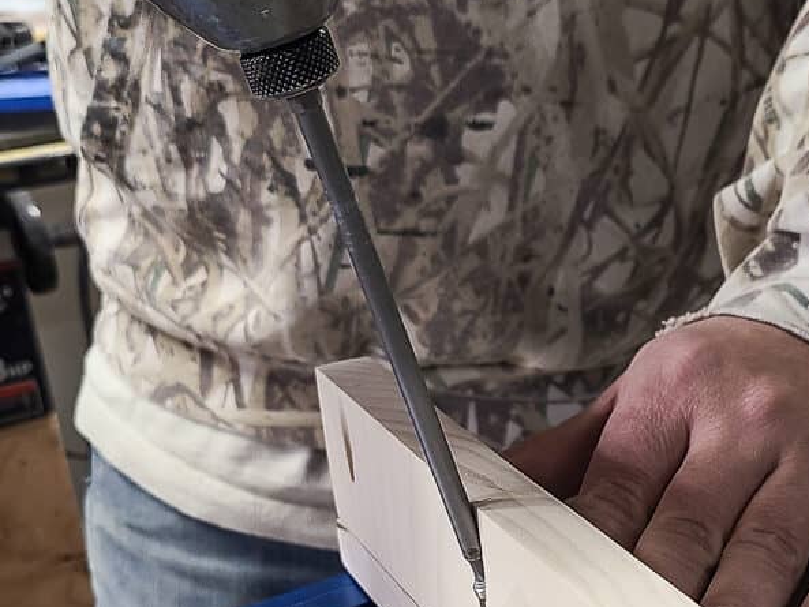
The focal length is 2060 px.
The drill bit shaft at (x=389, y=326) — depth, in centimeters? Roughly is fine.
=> 55
